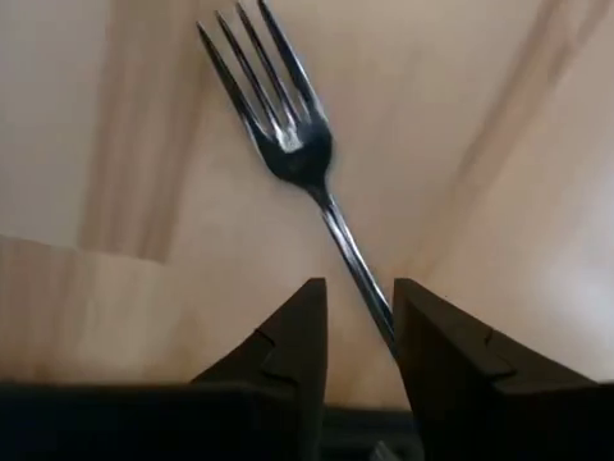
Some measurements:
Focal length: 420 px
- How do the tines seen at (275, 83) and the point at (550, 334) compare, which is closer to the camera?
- The tines seen at (275, 83) is nearer the lens.
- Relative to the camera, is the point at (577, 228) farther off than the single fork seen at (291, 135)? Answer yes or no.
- Yes.
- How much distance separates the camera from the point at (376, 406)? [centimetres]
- The camera is 20.7 centimetres from the point at (376, 406).
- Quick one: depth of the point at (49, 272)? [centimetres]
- I'd estimate 13.4 centimetres.
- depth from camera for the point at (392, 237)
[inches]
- Around 5.8 inches.
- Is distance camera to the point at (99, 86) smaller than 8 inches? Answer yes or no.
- Yes.
